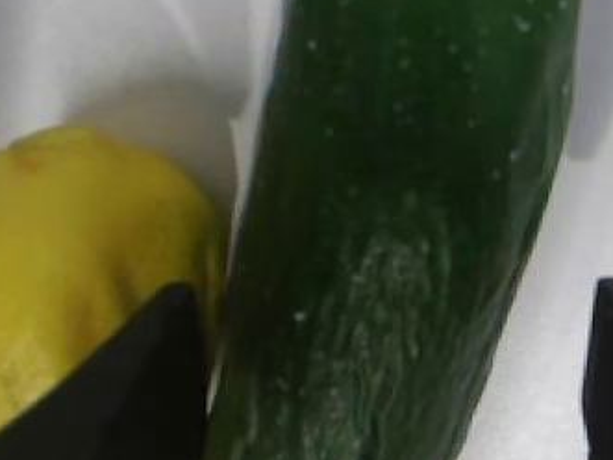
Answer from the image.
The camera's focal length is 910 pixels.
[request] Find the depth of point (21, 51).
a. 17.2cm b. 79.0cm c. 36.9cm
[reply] a
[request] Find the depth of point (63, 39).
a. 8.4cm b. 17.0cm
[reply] b
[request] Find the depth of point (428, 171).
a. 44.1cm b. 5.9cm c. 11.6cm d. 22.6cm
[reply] c
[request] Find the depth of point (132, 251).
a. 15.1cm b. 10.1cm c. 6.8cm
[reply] a
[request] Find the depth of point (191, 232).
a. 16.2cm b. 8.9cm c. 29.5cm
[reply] a
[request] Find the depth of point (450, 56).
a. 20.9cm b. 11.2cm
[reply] b
